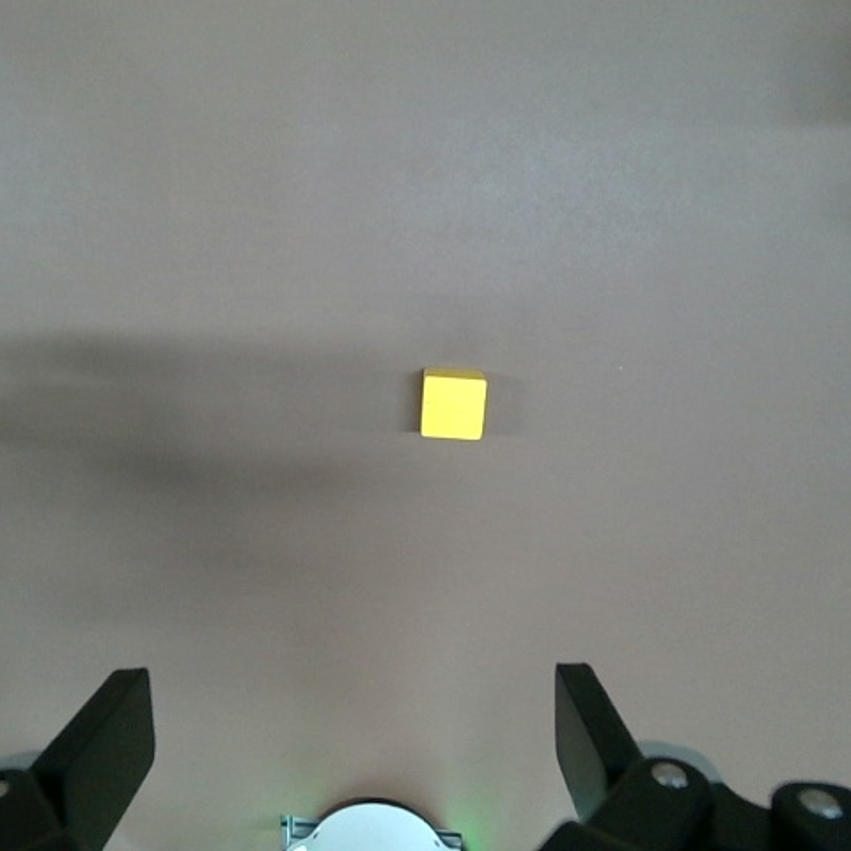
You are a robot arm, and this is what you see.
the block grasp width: 5.3 cm
